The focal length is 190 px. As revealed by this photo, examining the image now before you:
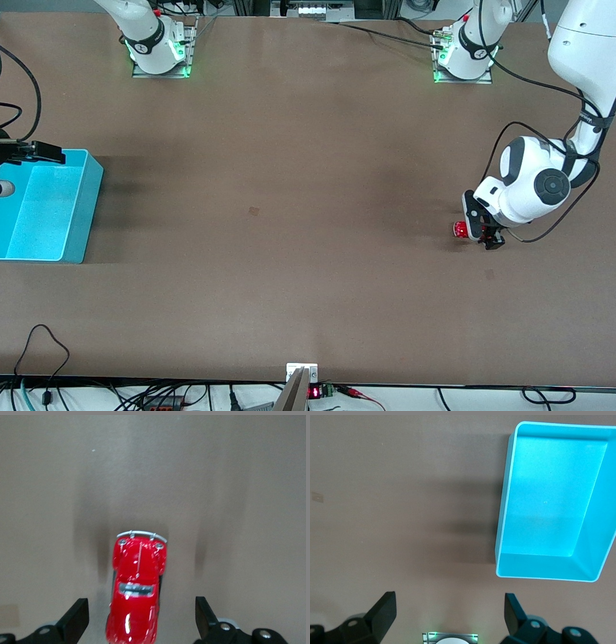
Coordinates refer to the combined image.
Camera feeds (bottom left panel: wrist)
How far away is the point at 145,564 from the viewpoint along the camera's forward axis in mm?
141

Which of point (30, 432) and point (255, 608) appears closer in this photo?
point (30, 432)

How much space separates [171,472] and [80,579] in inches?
5.04

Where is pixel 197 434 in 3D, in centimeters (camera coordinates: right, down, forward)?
(3.8, -8.6, 16.2)

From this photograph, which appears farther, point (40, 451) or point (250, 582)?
point (250, 582)

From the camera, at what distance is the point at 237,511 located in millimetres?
171

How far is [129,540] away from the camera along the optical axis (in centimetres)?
14.8

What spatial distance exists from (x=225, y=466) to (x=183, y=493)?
0.05 m

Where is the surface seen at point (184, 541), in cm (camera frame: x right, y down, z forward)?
(2.8, 0.9, 17.2)

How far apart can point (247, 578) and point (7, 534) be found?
0.739 ft

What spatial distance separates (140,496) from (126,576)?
0.233 ft

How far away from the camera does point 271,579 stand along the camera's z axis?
7.10 inches

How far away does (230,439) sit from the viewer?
0.539 feet

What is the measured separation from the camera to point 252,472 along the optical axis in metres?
0.17

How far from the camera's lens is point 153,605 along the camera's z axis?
14.0 centimetres

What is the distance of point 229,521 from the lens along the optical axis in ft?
0.56
